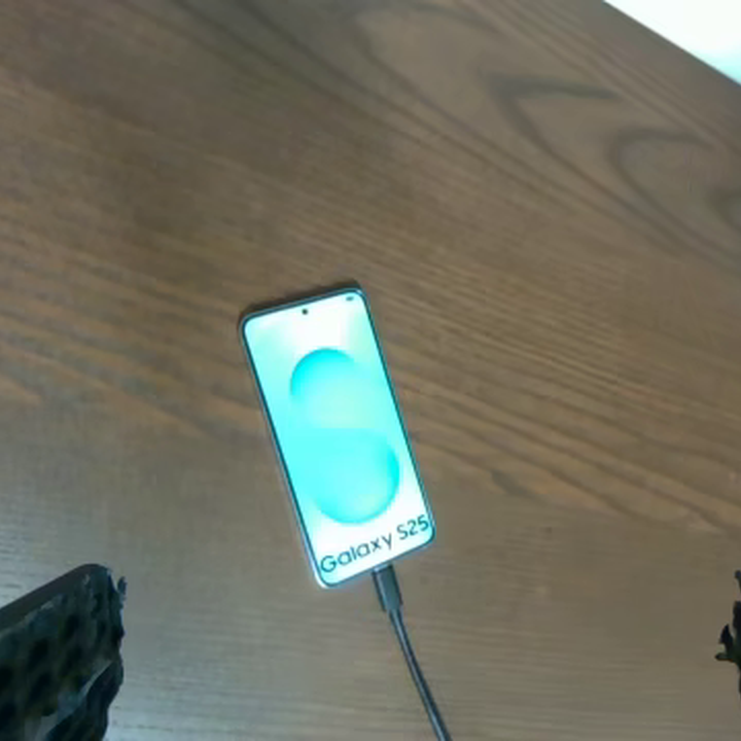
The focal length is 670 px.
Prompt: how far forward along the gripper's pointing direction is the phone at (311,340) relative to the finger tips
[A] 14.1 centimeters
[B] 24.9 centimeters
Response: B

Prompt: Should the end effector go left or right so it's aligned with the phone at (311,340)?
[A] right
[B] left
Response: B

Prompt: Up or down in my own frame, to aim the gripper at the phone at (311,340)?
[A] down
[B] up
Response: A

